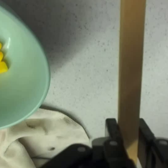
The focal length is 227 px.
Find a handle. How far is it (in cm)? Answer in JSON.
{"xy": [132, 70], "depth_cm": 13.8}
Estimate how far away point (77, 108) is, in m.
0.41
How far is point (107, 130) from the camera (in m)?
0.15
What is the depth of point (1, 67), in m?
0.29
